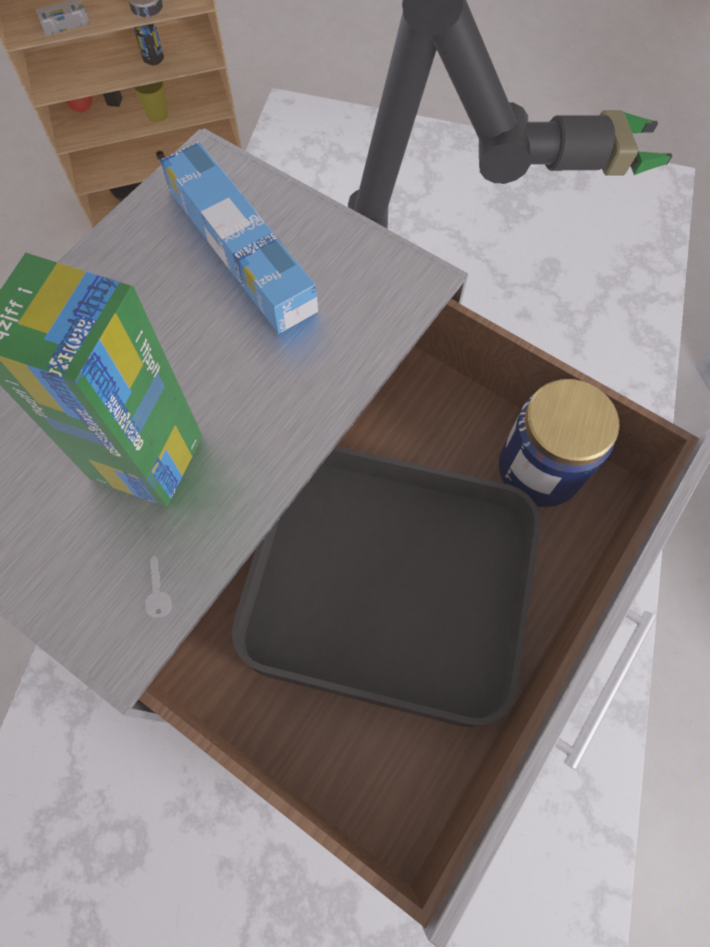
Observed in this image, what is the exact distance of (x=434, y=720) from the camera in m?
0.611

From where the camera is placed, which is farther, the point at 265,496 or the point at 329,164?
the point at 329,164

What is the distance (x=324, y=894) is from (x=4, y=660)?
4.229 feet

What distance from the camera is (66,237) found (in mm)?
2372

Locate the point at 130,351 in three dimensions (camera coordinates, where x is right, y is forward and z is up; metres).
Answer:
(-0.135, 0.412, 0.073)

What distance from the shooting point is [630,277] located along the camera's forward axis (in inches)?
51.03

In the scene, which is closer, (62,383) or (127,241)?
(62,383)

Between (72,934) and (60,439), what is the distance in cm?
76.6

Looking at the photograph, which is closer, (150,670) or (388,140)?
(150,670)

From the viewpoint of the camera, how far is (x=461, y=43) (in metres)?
0.816

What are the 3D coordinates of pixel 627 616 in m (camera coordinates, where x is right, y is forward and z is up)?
(0.234, 0.586, -0.123)

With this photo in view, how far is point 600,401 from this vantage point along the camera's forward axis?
0.603 meters

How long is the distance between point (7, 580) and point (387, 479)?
353mm

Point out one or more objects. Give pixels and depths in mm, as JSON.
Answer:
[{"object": "jar", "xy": [558, 441], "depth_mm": 588}]

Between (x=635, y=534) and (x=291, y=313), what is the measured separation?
1.148 feet

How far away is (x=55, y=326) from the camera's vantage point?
37.8cm

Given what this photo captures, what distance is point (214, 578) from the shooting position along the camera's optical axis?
52.8 centimetres

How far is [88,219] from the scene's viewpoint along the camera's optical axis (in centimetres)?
232.6
